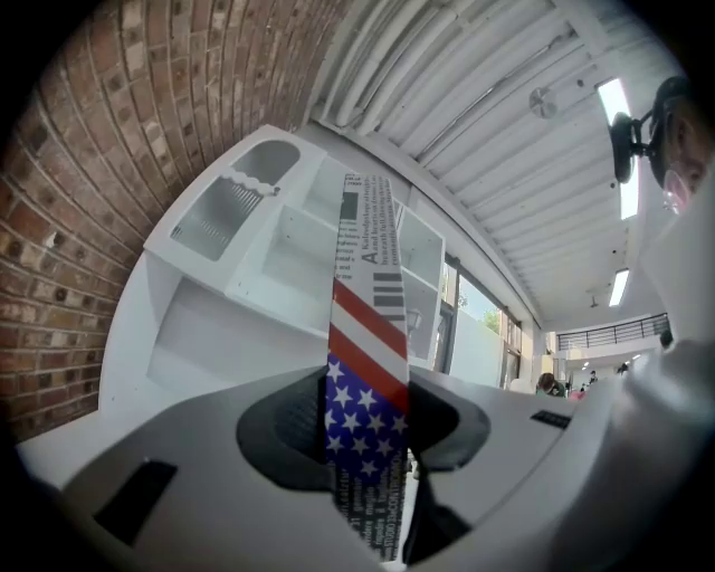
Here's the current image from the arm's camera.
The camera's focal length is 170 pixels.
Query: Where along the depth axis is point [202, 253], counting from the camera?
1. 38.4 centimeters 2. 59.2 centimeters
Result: 1
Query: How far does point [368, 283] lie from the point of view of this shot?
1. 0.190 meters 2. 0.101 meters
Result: 2
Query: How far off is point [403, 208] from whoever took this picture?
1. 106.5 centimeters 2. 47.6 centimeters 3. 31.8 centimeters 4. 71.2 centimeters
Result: 4
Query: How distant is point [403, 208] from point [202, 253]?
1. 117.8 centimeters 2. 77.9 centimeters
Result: 2
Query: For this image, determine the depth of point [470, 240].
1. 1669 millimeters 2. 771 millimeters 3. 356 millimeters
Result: 1
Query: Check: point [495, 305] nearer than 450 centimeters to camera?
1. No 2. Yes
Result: 2
